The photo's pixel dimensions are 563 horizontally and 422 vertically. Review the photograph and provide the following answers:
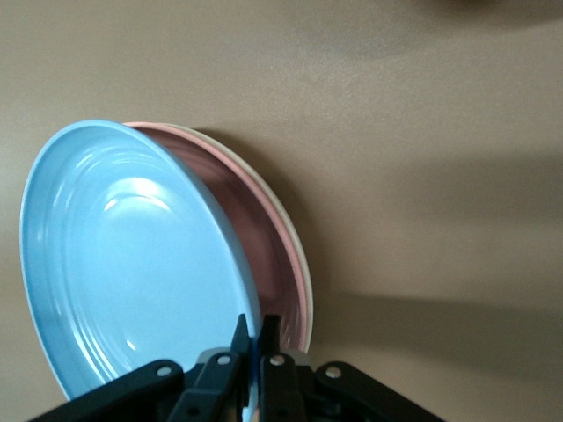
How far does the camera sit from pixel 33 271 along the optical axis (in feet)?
0.727

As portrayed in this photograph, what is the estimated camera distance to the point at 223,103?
0.210 meters

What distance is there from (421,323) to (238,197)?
0.125 meters

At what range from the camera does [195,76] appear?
0.215m

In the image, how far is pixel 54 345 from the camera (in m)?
0.227

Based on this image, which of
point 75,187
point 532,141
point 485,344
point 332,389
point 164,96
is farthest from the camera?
point 164,96

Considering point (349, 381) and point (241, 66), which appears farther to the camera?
point (241, 66)

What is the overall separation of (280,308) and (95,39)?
9.06 inches

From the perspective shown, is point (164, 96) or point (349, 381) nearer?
point (349, 381)

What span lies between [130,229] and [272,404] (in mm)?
138

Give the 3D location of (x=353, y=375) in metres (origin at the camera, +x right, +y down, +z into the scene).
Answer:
(0.022, 0.052, 0.108)

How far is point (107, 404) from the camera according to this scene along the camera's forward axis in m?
0.095

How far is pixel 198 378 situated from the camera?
11.0 centimetres

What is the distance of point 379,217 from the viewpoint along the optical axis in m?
0.184

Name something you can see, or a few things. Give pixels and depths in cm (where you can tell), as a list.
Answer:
- pink plate (264, 224)
- blue plate (132, 264): 19.7 cm
- beige plate (297, 246): 17.0 cm

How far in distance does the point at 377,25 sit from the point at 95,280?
0.711 feet

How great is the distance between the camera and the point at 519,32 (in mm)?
143

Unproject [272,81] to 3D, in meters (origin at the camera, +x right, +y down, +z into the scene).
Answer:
(-0.007, -0.075, 0.194)
